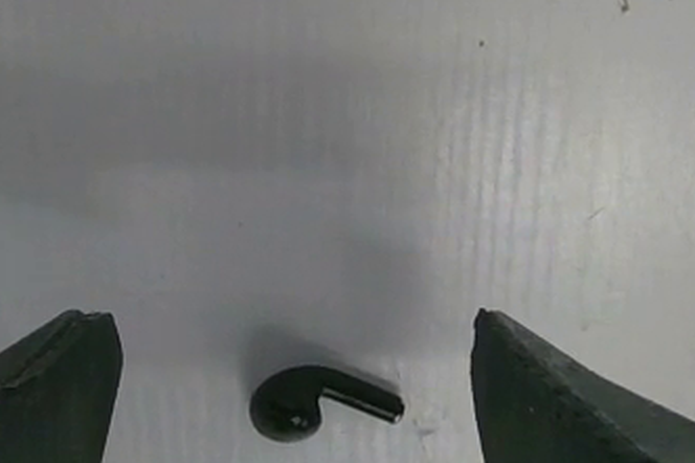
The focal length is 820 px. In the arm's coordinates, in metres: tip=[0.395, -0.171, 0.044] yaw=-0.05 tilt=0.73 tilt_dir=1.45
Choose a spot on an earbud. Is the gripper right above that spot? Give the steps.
Earbud: at (285, 401)
Spot straight below the gripper: (282, 296)
Offset right in the image ≈ 0.001 m
Offset up in the image ≈ -0.022 m
Image right, in the arm's axes = (cos(yaw), sin(yaw)) = (cos(-0.05), sin(-0.05)) = (0.999, -0.050)
Image up, in the arm's axes = (-sin(yaw), cos(yaw)) = (0.050, 0.999)
Move = offset right × image right + offset up × image up = 0.001 × (0.999, -0.050) + (-0.022) × (0.050, 0.999) = (0.000, -0.022) m
New position = tip + move = (0.395, -0.171) + (0.000, -0.022) = (0.395, -0.193) m
Length of the move = √(0.000² + (-0.022)²) = 0.022 m
Lined up (within 0.02 m)? 0.022 ≥ 0.02, so no
